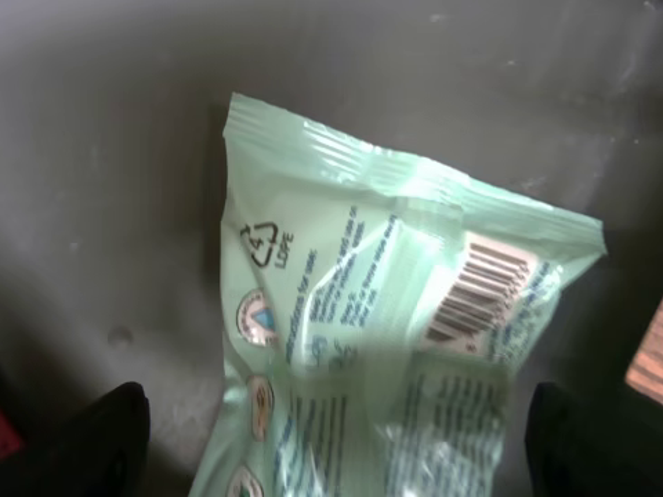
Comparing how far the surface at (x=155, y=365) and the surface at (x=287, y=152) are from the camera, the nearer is the surface at (x=287, y=152).
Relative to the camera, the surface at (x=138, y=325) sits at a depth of 12.1 cm.
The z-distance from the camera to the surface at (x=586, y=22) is 11.3 cm.
